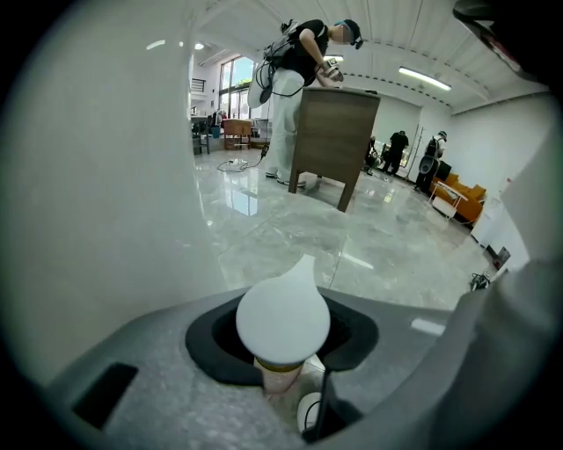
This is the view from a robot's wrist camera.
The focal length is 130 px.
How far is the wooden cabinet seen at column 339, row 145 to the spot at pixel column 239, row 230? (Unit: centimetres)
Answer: 75.4 centimetres.
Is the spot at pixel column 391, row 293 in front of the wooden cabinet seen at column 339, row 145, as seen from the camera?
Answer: Yes.
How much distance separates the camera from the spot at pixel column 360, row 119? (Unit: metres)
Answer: 0.574 metres.
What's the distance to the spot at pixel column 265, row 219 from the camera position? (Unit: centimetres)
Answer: 71.3 centimetres.
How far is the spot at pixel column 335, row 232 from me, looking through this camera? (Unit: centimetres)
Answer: 68.2 centimetres.
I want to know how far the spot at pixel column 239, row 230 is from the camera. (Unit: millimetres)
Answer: 612 millimetres.
